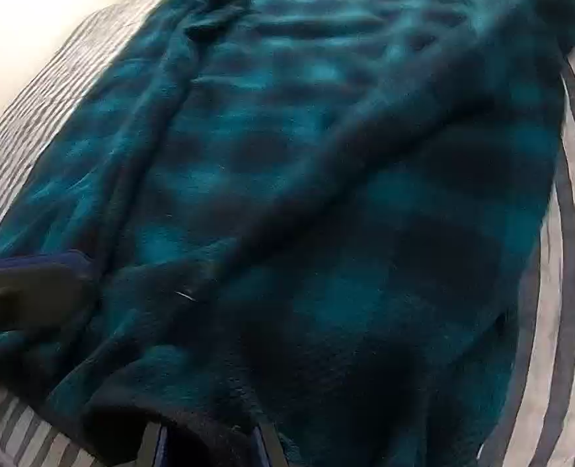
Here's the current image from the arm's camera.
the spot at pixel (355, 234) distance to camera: 17.1 cm.
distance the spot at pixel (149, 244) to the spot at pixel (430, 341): 15.4 cm.
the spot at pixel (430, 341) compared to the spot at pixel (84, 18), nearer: The spot at pixel (430, 341).
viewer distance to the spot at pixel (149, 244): 21.5 cm.
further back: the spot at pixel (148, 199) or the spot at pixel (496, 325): The spot at pixel (148, 199).
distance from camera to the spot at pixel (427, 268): 15.2 cm.
